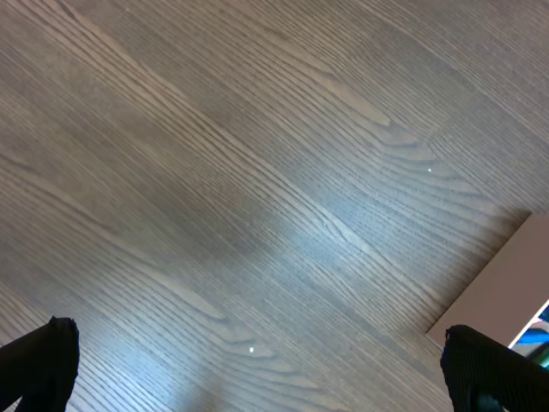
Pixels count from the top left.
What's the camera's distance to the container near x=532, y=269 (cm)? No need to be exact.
36 centimeters.
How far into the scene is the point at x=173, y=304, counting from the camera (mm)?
407 millimeters.
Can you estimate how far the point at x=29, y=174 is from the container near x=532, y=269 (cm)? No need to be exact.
53 centimeters.
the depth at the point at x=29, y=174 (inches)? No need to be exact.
16 inches.
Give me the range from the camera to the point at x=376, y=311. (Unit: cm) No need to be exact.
42 centimeters.
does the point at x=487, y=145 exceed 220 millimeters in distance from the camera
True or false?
True.
